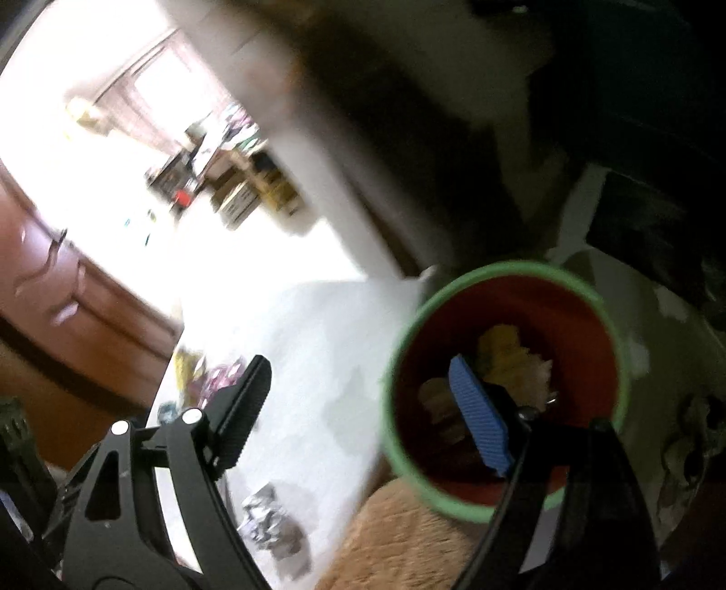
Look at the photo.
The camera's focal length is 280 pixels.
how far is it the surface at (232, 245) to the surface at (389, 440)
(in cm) 185.9
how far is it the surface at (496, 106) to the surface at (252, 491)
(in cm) 71.6
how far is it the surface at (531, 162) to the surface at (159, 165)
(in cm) 469.7
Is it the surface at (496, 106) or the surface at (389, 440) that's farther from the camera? surface at (496, 106)
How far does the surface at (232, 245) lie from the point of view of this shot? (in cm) 178.1
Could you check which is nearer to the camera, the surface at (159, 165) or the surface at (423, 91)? surface at (423, 91)
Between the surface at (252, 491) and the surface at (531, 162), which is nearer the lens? surface at (252, 491)
